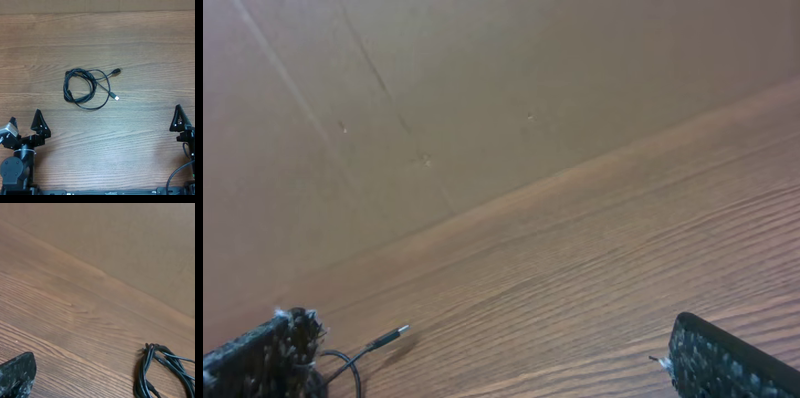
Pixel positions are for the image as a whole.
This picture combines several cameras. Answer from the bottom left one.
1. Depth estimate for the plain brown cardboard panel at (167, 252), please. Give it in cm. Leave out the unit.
53.5
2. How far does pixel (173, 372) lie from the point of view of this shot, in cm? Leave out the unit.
34.7
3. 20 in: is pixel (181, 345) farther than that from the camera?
no
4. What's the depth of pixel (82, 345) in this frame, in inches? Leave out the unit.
12.7
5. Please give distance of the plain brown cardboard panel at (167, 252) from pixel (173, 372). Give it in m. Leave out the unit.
0.365
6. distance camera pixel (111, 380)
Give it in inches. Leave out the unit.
11.2
